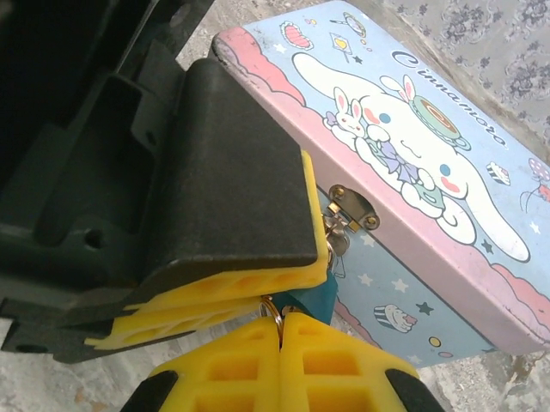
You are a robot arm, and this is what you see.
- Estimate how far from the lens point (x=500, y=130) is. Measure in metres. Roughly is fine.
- About 0.19 metres
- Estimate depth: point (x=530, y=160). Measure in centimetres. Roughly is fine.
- About 18 centimetres
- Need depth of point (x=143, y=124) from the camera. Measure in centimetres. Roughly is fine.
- About 6 centimetres
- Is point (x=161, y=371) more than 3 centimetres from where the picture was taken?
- Yes
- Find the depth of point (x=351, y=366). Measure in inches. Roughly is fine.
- About 3 inches
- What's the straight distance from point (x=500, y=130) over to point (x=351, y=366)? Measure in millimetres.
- About 177 millimetres
